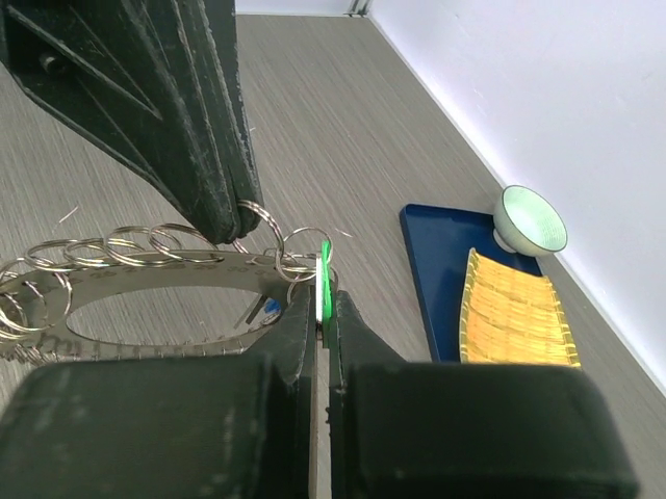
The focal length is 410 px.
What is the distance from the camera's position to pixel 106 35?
108mm

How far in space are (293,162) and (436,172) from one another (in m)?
0.23

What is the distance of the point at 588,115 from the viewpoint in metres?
0.58

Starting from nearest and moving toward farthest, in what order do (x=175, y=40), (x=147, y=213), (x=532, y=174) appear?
(x=175, y=40), (x=147, y=213), (x=532, y=174)

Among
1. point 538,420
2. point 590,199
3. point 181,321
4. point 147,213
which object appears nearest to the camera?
point 538,420

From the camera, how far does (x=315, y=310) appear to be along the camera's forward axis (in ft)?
0.38

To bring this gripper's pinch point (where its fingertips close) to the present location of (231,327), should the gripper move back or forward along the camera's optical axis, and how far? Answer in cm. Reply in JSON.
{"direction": "forward", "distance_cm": 24.7}

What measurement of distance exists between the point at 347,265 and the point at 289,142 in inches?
7.57

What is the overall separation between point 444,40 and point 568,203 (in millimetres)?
358

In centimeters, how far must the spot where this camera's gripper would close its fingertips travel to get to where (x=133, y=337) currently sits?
28.2

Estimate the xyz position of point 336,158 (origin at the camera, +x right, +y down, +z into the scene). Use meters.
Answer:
(0.003, -0.126, 0.569)

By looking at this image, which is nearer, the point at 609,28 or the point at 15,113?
the point at 15,113

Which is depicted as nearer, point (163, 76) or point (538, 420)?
point (538, 420)

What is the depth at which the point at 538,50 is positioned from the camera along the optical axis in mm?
605

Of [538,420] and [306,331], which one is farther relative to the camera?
[306,331]

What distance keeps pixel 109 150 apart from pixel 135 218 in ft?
1.06

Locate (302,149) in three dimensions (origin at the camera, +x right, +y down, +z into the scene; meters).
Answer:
(-0.044, -0.136, 0.554)

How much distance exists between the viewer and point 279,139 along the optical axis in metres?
0.55

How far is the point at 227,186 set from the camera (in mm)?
117

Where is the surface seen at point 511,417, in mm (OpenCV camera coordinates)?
(14, 13, 32)

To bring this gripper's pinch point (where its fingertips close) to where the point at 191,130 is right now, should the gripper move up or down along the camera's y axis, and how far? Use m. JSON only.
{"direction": "up", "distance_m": 0.049}

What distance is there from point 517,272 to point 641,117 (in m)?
0.26

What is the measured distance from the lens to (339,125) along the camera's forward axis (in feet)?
1.99

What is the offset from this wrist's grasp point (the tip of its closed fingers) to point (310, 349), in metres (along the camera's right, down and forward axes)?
(-0.002, 0.004, -0.061)

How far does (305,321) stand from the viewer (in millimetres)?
104

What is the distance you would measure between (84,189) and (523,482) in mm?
476

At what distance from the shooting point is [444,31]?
719mm
